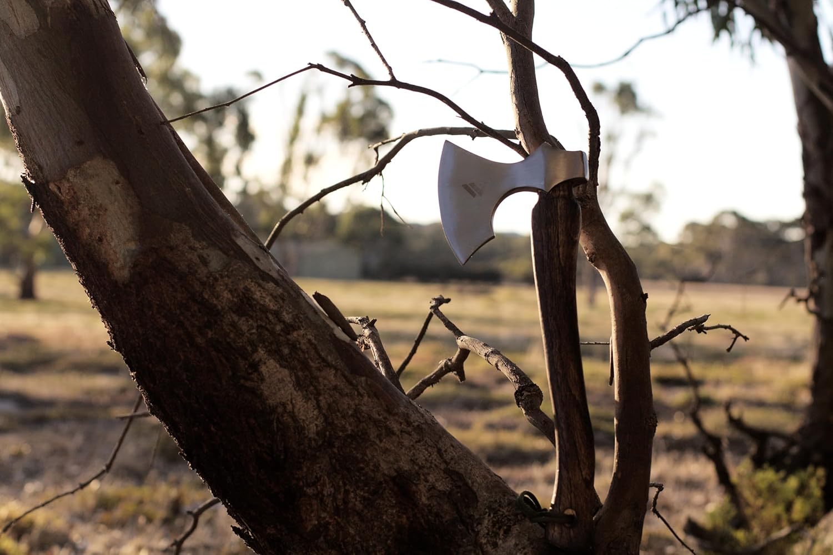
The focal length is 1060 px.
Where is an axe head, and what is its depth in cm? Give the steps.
Location: (492, 186)
Endpoints: (441, 213), (582, 153)
Size in the image = √((582 - 441)² + (213 - 153)²) = 153 px
Actual size ≈ 15.7 cm
Depth = focal length · actual size / size in the image = 1060 · 15.7 / 153 = 108.8 cm
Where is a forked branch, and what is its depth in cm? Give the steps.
Location: (507, 368)
Endpoints: (432, 300), (554, 443)
Size in the image = √((554 - 432)² + (443 - 300)²) = 188 px
Actual size ≈ 21.5 cm
Depth = focal length · actual size / size in the image = 1060 · 21.5 / 188 = 121.2 cm
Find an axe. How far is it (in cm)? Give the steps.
Location: (551, 288)
Endpoints: (505, 164), (588, 531)
Size in the image = √((588 - 505)² + (531 - 164)²) = 376 px
Actual size ≈ 36.6 cm
Depth = focal length · actual size / size in the image = 1060 · 36.6 / 376 = 103.2 cm
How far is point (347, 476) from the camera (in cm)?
101.7
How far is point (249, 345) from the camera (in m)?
1.019
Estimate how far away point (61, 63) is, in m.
1.040
